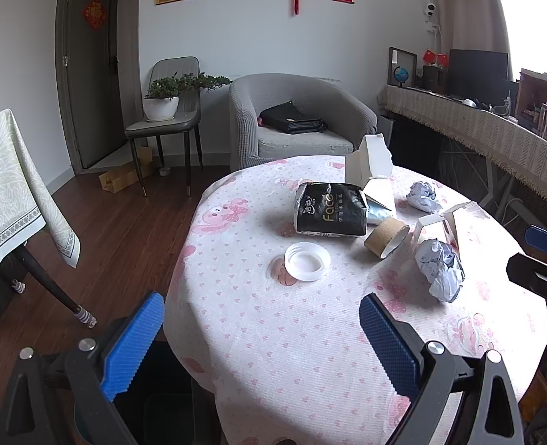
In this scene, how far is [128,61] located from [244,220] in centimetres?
283.2

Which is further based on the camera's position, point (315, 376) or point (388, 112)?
point (388, 112)

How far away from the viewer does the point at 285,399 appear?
11.9 centimetres

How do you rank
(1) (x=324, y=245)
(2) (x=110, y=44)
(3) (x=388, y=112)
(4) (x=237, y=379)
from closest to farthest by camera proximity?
(4) (x=237, y=379), (1) (x=324, y=245), (3) (x=388, y=112), (2) (x=110, y=44)

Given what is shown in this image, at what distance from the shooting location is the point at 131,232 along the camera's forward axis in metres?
1.07

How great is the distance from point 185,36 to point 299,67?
0.81m

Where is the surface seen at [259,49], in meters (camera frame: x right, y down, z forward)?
(-0.077, -1.131, 1.315)

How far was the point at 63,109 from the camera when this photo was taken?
1396mm

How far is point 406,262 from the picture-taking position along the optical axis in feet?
0.73

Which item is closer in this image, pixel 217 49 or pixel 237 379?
pixel 237 379

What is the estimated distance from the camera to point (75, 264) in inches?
18.71

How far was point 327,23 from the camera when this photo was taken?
1211 mm

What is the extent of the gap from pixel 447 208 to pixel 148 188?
159.1cm

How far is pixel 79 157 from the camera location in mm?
1714

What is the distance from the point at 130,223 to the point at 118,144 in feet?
5.82

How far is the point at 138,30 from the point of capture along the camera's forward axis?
113.1cm

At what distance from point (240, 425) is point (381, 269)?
179 millimetres

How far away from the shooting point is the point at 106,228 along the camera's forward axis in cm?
108.4

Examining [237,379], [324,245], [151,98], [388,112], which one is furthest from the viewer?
[388,112]

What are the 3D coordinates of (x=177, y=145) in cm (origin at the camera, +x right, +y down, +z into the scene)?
(-70.4, -57.4, 166.6)

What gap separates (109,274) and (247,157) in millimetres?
787

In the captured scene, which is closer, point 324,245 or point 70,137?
point 324,245

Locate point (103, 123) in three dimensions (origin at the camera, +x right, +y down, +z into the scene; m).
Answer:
(-1.761, -1.046, 1.975)
